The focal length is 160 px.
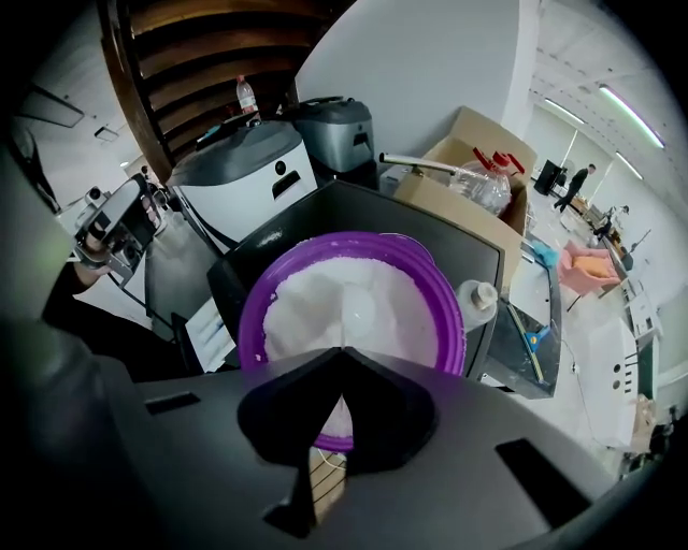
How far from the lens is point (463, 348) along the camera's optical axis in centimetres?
9.1

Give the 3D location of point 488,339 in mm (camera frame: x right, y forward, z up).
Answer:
(244, 209, -122)

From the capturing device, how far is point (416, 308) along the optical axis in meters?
0.137

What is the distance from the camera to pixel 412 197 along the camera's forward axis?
1.761ft

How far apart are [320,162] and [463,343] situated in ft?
3.609

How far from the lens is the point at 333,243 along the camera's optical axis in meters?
0.157

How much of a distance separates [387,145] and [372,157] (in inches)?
8.38

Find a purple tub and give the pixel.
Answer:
(443, 310)

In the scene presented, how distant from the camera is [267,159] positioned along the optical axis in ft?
1.477

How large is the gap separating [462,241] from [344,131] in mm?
863

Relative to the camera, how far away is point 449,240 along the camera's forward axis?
349 mm

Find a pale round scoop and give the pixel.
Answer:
(359, 310)

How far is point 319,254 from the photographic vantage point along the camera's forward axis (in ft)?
0.525

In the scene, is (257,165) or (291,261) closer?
(291,261)

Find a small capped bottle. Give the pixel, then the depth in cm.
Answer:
[474,299], 18.1 cm

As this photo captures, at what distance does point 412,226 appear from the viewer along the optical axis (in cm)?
38.4

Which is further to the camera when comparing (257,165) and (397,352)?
(257,165)

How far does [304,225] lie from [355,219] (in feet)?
0.441

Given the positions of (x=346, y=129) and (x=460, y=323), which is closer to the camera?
(x=460, y=323)

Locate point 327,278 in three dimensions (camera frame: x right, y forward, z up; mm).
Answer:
(-17, 161, -10)
